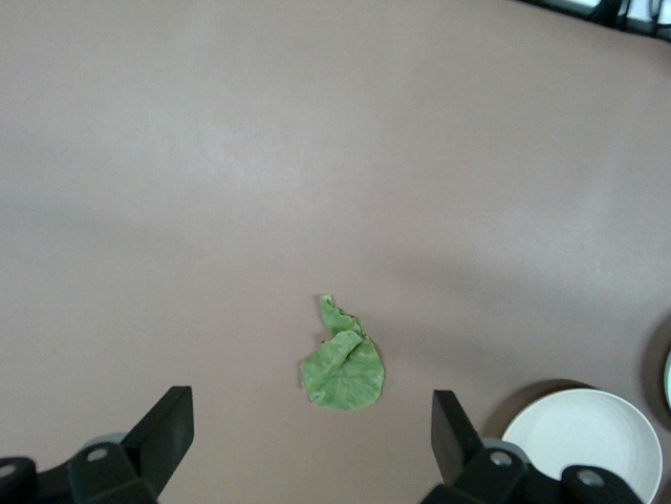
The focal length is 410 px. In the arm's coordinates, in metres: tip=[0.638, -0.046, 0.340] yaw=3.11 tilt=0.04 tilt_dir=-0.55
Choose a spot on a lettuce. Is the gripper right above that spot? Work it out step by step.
Lettuce: at (343, 368)
Going straight down, the gripper lands at: (340, 286)
Gap right in the picture ≈ 0.002 m
Gap up in the picture ≈ -0.102 m
Picture right, in the arm's axes = (cos(yaw), sin(yaw)) = (cos(3.11), sin(3.11)) = (-1.000, 0.032)
Picture up, in the arm's axes = (-sin(yaw), cos(yaw)) = (-0.032, -1.000)
Move = gap right * picture right + gap up * picture up = 0.002 * (-1.000, 0.032) + (-0.102) * (-0.032, -1.000) = (0.001, 0.102) m
Target = tip + move = (0.638, -0.046) + (0.001, 0.102) = (0.639, 0.056) m
Distance to move = sqrt(0.001^2 + 0.102^2) = 0.102 m
Lined up (within 0.02 m)? 0.102 >= 0.02, so no
